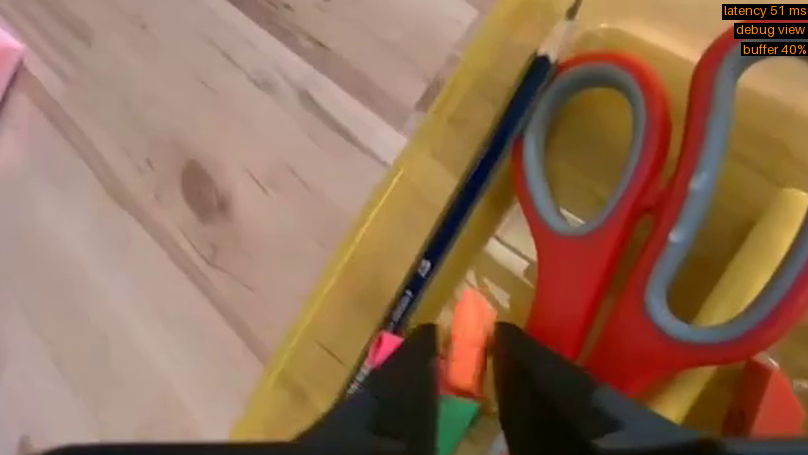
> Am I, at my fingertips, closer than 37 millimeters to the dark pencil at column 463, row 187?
no
